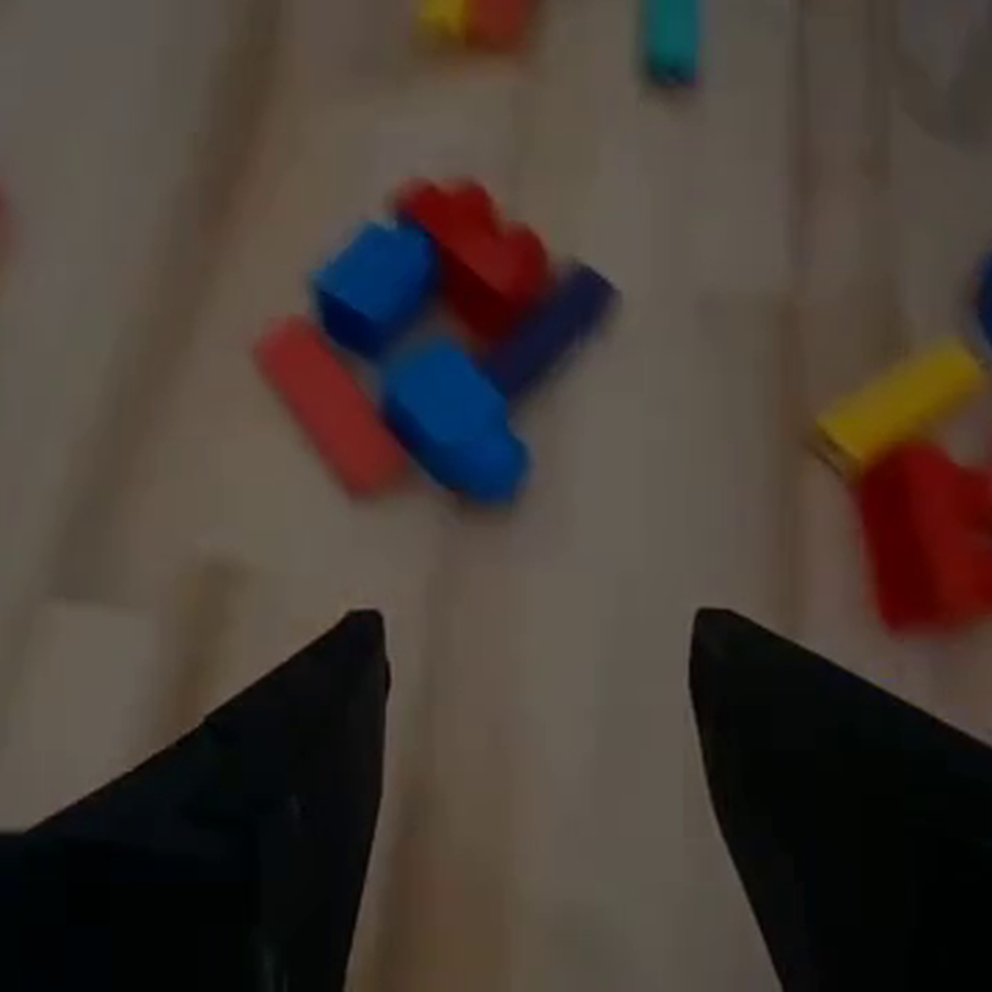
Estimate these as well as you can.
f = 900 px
[request] Would pulling the red block near (318,389) to the right bring it closer to the centre of the photo?
[reply] yes
[request] If you read the photo like a line of Hebrew text, does the red block near (318,389) come after or before the middle?
[reply] after
